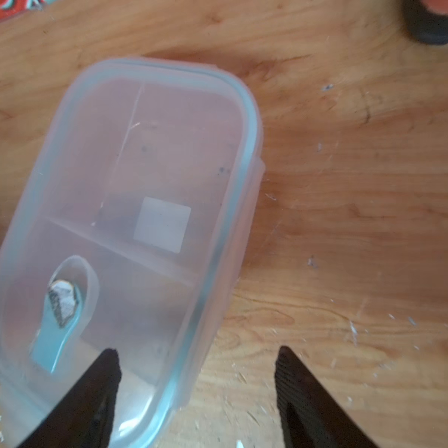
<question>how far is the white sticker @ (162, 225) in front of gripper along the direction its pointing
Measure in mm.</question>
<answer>Something like 118 mm.</answer>
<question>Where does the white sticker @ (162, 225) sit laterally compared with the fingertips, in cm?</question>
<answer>Approximately 3.0 cm to the left.</answer>
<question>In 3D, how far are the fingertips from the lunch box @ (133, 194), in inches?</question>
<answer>approx 6.0 in</answer>
